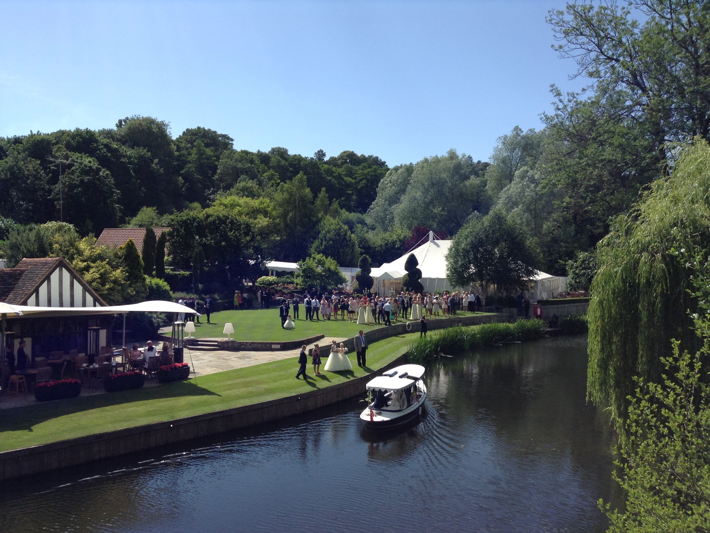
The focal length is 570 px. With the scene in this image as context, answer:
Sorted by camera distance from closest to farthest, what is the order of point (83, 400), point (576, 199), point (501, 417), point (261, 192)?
point (83, 400), point (501, 417), point (576, 199), point (261, 192)

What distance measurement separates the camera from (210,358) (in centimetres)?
2317

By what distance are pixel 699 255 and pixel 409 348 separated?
22.1 meters

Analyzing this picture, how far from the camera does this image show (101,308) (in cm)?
1854

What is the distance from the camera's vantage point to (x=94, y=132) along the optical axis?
62.0 meters

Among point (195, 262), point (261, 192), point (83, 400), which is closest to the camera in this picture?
point (83, 400)

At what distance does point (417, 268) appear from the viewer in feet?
145

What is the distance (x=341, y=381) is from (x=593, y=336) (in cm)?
969

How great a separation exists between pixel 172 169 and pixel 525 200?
47269mm

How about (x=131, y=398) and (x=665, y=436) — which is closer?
(x=665, y=436)

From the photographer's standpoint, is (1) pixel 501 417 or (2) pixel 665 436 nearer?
(2) pixel 665 436

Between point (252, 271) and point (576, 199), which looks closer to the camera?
point (576, 199)

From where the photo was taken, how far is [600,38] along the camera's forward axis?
2191 centimetres

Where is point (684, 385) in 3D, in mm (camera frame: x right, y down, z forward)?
(3727, 1348, 6407)

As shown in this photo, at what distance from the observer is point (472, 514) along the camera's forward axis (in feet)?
38.9

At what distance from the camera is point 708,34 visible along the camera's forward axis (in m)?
19.2

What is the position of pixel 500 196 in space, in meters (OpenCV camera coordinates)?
(14.90, -7.18, 57.82)

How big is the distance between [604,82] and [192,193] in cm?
6577

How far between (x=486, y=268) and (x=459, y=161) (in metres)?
31.7

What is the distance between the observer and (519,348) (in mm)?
33658

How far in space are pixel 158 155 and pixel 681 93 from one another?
6806 cm

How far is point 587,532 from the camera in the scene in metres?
11.1

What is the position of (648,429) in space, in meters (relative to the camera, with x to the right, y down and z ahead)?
(6.32, 3.51, 12.19)
